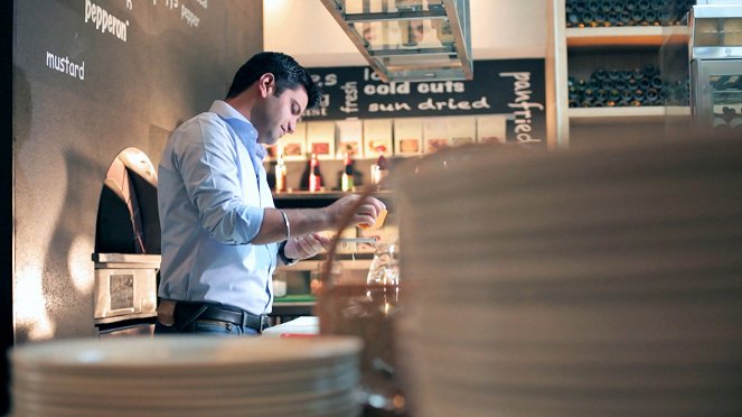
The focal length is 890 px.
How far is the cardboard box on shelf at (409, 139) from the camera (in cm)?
716.0
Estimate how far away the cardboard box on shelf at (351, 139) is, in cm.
717.6
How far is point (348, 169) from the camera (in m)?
7.062
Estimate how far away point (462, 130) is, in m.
7.109
